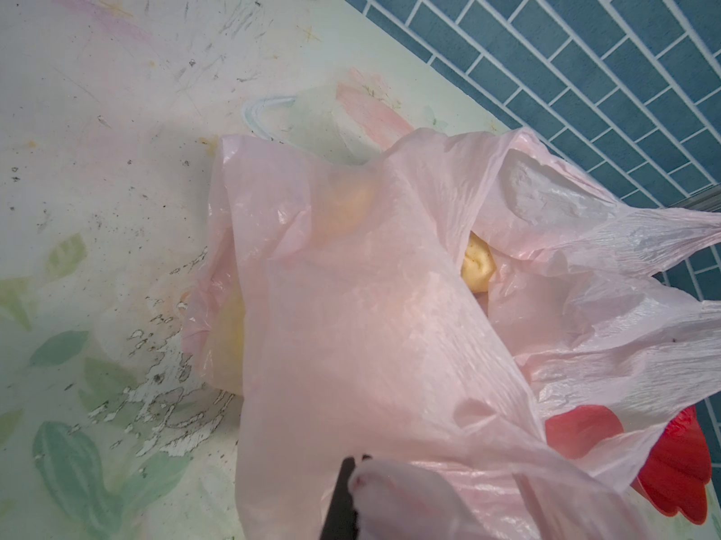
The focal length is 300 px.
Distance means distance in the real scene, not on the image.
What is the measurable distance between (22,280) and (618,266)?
0.396 metres

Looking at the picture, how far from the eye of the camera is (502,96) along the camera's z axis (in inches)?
22.62

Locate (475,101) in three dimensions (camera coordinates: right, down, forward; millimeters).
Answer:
(200, -271, 555)

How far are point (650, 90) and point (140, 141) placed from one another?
0.742 m

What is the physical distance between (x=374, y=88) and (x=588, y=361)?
38.4cm

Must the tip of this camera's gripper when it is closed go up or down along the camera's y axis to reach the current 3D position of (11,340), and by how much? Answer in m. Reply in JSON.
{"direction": "up", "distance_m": 0.022}

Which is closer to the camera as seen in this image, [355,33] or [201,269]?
[201,269]

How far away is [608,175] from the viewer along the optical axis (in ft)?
2.215

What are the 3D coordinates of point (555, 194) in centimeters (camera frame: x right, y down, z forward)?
(14.1, -5.0, 22.6)

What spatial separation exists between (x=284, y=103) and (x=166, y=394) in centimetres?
28.2

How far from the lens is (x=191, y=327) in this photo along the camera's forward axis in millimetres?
205

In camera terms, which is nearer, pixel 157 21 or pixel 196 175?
pixel 196 175

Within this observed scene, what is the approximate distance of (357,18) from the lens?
0.468 meters

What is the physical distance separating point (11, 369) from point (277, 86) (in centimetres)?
31.2

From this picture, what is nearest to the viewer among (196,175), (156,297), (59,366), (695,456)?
(59,366)

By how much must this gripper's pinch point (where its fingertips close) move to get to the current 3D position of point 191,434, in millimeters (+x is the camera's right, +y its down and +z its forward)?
(-105, 39, 94)

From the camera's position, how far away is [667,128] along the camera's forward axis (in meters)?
0.584

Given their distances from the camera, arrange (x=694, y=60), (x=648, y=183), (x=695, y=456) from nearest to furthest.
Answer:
(x=695, y=456) → (x=694, y=60) → (x=648, y=183)

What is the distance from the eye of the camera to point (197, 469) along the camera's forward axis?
0.584ft

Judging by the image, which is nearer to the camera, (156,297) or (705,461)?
(156,297)

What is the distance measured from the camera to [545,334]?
0.217 meters

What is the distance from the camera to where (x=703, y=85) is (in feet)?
1.717

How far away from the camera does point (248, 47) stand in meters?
0.340

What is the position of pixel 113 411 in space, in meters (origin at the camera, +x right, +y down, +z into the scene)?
(-0.146, 0.078, 0.171)

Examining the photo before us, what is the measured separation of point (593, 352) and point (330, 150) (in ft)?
0.952

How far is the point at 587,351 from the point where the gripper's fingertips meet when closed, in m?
0.187

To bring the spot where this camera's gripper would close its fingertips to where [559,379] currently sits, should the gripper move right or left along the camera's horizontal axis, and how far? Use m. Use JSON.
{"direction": "right", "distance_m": 0.134}
